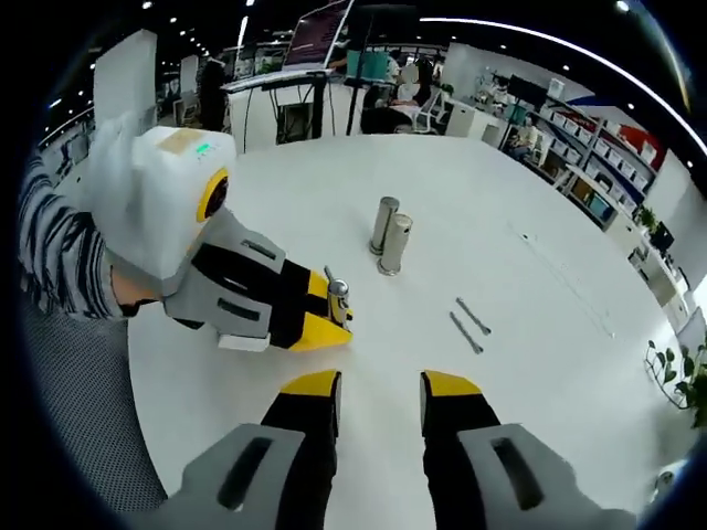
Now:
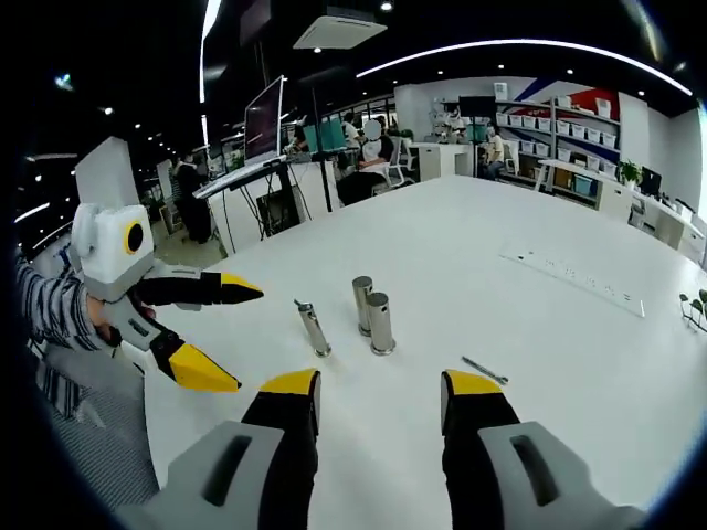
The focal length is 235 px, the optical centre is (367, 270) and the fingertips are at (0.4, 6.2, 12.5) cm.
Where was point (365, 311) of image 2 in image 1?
[383, 229]
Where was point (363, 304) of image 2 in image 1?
[383, 222]
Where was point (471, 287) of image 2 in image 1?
[476, 244]
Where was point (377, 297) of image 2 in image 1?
[403, 218]
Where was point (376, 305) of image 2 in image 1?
[400, 225]
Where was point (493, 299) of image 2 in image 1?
[493, 262]
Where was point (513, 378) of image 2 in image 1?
[494, 332]
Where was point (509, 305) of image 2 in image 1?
[505, 272]
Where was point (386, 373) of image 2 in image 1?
[387, 293]
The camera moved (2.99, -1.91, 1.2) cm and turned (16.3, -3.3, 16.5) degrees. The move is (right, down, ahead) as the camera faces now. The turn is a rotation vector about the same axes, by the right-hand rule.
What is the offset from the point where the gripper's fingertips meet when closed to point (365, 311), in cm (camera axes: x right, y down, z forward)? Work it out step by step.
Same point in image 1: (383, 229)
Lens distortion: small
Corrected for the turn = (383, 229) rotated by (-16.3, 3.3, -16.5) degrees = (394, 291)
Shift in x = 394 - 365 = 29 px
Pixels from centre = 394 - 367 = 27 px
Depth = (focal length × move right - pixels from centre × move ahead) / shift = (235 × 2.99 - 27 × 1.2) / 29 = (702.65 - 32.4) / 29 = 670.25 / 29 = 23.1 cm
Right of the camera = (x - centre x) × depth / focal length = (365 - 367) × 23.1 / 235 = -0.2 cm
Down from the camera = (y - centre y) × depth / focal length = (311 - 270) × 23.1 / 235 = 4.0 cm
From the fingertips = (right, down, depth) - fingertips = (-0.2, 4.0, 23.1) - (0.4, 6.2, 12.5) = (-0.6, -2.2, 10.6) cm
Would the fingertips close on that exact spot? no
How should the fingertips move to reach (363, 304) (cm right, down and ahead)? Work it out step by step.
Same point in image 1: (383, 222)
Lens distortion: small
Corrected for the turn = (383, 222) rotated by (-16.3, 3.3, -16.5) degrees = (392, 284)
Shift in x = 392 - 363 = 29 px
Pixels from centre = 392 - 367 = 25 px
Depth = (focal length × move right - pixels from centre × move ahead) / shift = (235 × 2.99 - 25 × 1.2) / 29 = (702.65 - 30) / 29 = 672.65 / 29 = 23.2 cm
Right of the camera = (x - centre x) × depth / focal length = (363 - 367) × 23.2 / 235 = -0.4 cm
Down from the camera = (y - centre y) × depth / focal length = (304 - 270) × 23.2 / 235 = 3.4 cm
From the fingertips = (right, down, depth) - fingertips = (-0.4, 3.4, 23.2) - (0.4, 6.2, 12.5) = (-0.8, -2.8, 10.7) cm
Would the fingertips close on that exact spot? no
